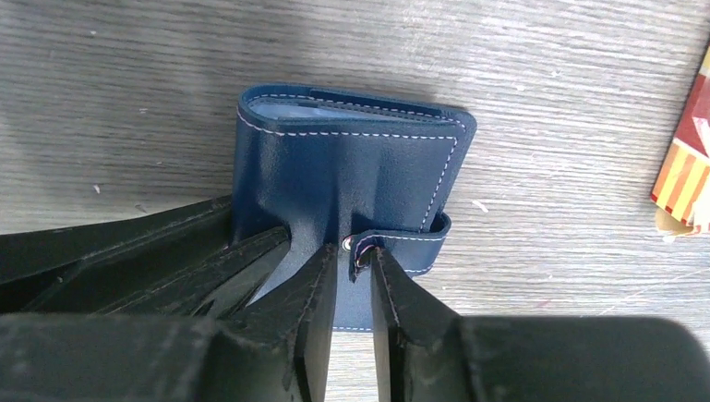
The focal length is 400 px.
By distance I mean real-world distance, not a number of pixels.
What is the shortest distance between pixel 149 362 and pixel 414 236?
0.391 feet

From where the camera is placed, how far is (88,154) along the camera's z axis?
0.13 m

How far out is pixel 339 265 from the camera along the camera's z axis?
0.498ft

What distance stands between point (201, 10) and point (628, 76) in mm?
140

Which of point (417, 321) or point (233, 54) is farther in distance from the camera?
point (233, 54)

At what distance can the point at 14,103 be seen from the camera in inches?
4.64

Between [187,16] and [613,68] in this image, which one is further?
[613,68]

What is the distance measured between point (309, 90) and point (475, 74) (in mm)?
54

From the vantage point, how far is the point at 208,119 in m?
0.13

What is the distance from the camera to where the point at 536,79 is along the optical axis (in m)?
0.13

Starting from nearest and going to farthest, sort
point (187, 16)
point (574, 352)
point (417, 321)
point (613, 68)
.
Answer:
point (574, 352) < point (417, 321) < point (187, 16) < point (613, 68)

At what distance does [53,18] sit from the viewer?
4.17 inches

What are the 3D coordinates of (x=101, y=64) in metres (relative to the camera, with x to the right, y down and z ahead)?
(-0.072, -0.039, 0.114)

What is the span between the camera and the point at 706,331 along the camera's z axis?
0.861 ft

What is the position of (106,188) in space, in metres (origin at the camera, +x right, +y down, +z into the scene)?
(-0.086, -0.004, 0.139)

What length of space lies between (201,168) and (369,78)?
6.5 centimetres

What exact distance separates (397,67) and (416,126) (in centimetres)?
2.1

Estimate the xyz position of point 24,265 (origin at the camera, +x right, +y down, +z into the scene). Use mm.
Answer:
(-74, 15, 89)

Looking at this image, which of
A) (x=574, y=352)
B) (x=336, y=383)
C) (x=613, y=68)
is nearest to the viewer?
(x=574, y=352)

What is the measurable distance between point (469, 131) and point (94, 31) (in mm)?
117

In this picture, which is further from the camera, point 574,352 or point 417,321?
point 417,321

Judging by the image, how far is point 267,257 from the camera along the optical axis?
130 millimetres

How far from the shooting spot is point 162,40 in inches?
4.43
